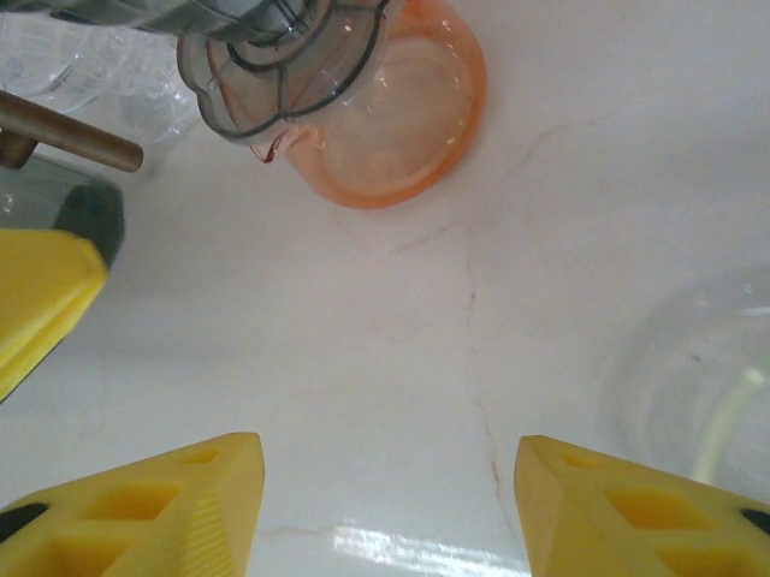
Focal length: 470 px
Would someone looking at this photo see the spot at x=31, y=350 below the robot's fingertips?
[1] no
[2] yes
1
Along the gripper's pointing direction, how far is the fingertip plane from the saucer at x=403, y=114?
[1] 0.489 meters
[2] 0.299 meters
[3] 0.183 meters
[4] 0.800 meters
3
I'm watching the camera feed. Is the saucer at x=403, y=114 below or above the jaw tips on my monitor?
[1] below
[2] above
2
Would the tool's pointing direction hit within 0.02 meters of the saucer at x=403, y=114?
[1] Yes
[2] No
2
